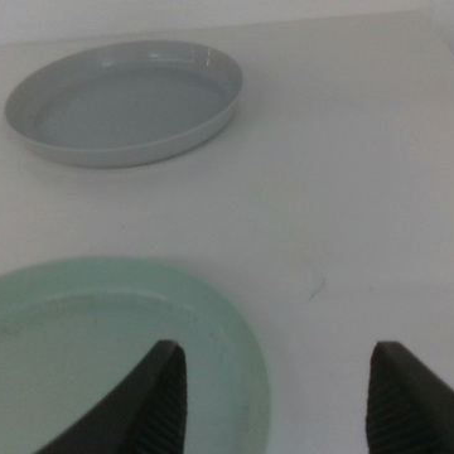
Which way must you shift to be aligned with the grey bowl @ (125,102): left or right?
left
how far ahead along the gripper direction is the grey bowl
(in inches)
15.0
